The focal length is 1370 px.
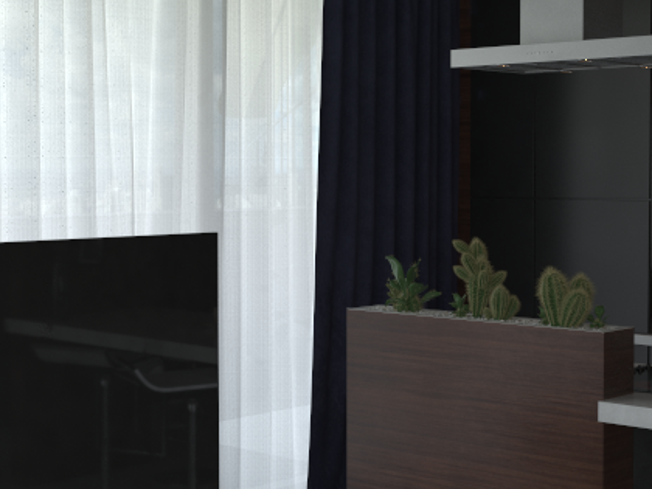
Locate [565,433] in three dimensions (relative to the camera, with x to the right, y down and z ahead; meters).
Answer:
(0.73, 0.58, 4.19)

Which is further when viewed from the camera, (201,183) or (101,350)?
(201,183)

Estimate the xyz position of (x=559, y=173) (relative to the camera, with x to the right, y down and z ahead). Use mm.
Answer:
(1019, -311, 5957)

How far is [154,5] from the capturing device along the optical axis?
5083 millimetres

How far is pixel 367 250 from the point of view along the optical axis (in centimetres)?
585

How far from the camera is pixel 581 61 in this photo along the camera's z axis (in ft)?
14.4

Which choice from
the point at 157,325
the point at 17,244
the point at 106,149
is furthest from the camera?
the point at 106,149

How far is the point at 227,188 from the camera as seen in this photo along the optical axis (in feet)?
17.6

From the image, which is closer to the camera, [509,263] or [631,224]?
[631,224]

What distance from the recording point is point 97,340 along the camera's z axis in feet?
10.6

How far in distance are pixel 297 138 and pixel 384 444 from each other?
1.48 meters

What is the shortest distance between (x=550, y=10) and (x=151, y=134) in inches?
60.9

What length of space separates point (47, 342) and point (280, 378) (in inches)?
99.5

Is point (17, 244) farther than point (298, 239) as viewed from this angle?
No

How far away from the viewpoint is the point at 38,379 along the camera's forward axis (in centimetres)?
312

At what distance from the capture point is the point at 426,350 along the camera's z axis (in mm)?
4548

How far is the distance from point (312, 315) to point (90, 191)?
124 cm

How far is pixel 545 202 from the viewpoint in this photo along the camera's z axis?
601 cm

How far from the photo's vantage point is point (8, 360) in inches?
121

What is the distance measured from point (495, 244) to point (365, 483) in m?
1.78

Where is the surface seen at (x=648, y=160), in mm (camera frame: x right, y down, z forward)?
(1335, -348, 5658)

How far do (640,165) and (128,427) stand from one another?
3.06 metres

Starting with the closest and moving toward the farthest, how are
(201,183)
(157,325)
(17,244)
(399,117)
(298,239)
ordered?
(17,244) → (157,325) → (201,183) → (298,239) → (399,117)
